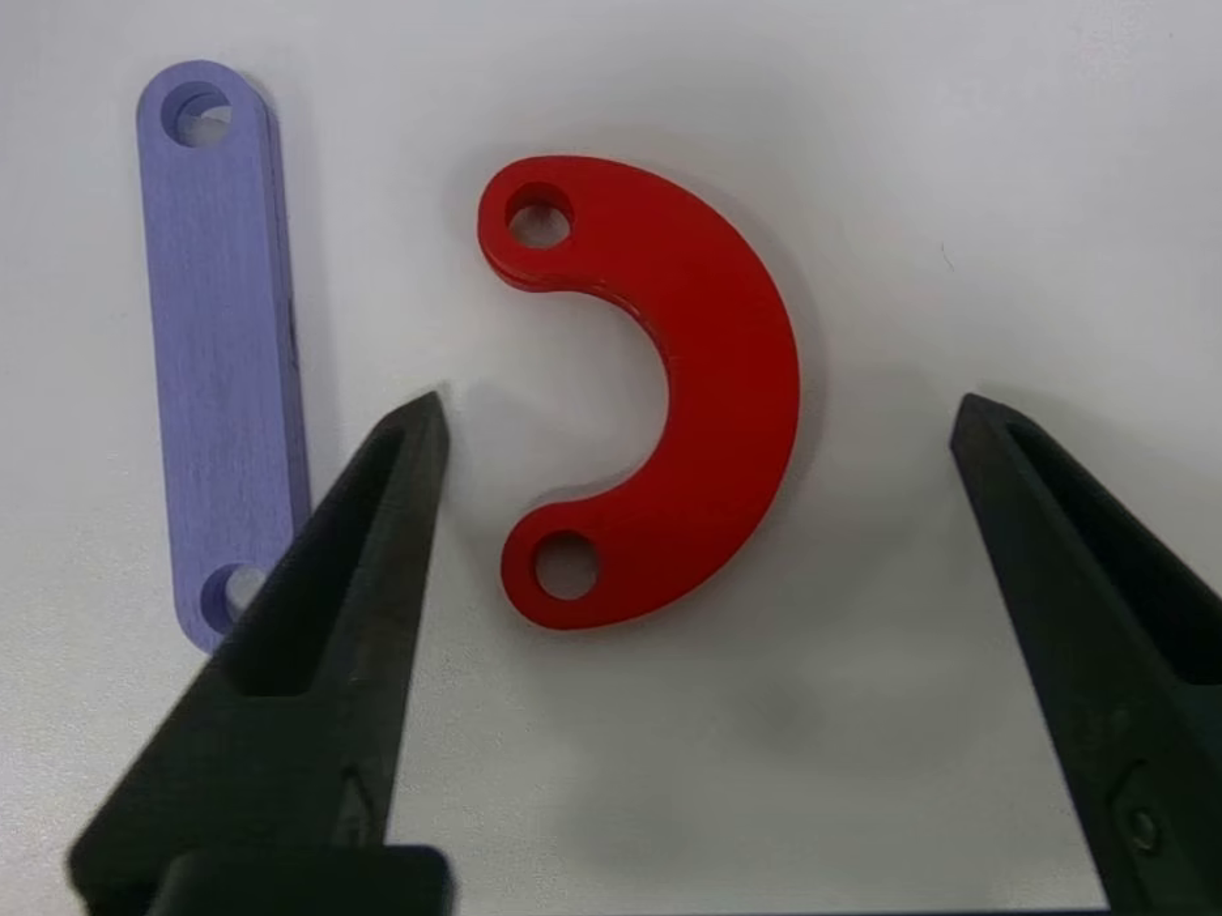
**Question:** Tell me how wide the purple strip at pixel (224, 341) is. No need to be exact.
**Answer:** Looks like 2 cm.

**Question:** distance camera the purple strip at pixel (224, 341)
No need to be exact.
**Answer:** I'd estimate 12 cm.

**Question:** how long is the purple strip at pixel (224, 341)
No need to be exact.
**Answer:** I'd guess 7 cm.

